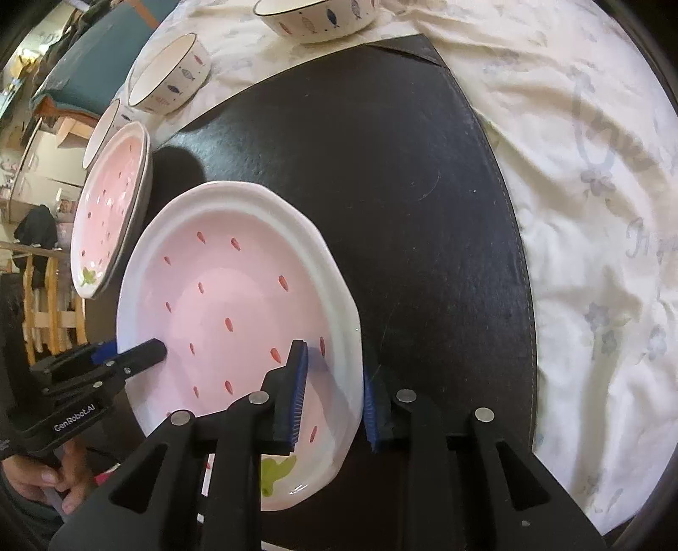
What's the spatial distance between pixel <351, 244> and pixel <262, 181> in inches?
That's roughly 2.9 inches.
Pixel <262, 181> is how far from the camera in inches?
Somewhere near 6.1 inches.
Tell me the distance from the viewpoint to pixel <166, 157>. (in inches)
It's roughly 8.0 inches from the lens.
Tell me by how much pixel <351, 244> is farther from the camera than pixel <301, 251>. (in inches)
Around 0.8 inches deeper.
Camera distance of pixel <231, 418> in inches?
That's 2.5 inches.
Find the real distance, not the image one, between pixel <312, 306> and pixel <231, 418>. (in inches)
2.5 inches
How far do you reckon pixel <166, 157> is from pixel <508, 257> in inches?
roughly 11.4 inches
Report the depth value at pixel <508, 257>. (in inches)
Its depth is about 4.0 inches.
